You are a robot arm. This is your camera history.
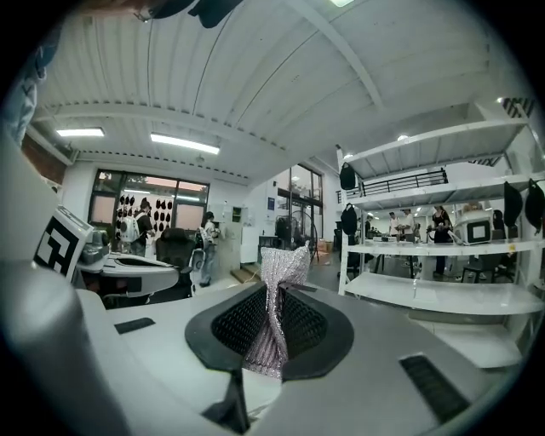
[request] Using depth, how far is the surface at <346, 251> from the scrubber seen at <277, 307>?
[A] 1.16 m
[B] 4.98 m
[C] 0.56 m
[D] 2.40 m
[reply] A
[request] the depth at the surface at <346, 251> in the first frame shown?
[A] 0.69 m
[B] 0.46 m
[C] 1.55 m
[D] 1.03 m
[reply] D
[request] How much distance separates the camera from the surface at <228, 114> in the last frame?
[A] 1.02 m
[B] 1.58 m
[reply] B
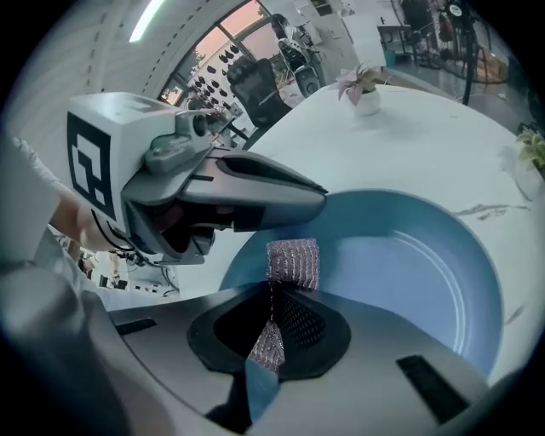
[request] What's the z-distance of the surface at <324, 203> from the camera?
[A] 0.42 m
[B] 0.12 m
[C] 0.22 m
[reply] B
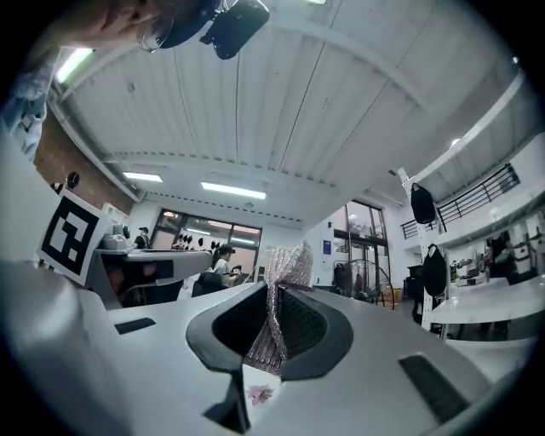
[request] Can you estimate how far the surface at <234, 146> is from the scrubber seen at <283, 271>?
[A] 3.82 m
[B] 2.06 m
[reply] B
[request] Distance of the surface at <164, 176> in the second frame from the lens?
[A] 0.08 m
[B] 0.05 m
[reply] A
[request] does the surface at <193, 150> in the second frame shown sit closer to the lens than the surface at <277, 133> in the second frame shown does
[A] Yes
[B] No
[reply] A
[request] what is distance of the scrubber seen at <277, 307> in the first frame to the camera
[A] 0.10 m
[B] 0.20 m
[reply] A
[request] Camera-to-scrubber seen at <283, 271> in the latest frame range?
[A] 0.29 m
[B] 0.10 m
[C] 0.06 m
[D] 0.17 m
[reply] B
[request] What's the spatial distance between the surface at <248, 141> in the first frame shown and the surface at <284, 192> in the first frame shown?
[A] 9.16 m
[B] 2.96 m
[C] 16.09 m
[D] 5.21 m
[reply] B
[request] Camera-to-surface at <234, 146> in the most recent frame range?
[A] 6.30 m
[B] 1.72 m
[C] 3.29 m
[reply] B
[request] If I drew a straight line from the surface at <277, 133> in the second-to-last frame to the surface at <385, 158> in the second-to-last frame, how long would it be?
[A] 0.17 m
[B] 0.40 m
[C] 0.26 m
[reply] C
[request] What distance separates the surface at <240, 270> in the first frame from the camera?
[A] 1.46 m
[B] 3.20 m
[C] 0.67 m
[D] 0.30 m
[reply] B
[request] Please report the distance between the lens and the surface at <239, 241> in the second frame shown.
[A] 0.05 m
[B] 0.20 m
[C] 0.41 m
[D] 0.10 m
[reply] B
